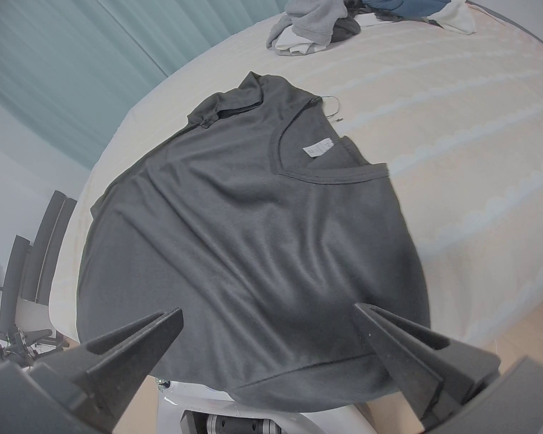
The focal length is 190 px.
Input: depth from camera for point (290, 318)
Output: 0.129 meters
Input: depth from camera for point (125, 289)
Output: 0.219 meters
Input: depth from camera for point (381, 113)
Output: 0.181 meters
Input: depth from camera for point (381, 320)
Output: 0.069 meters
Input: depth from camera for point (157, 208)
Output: 0.259 meters
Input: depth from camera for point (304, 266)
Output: 0.144 meters
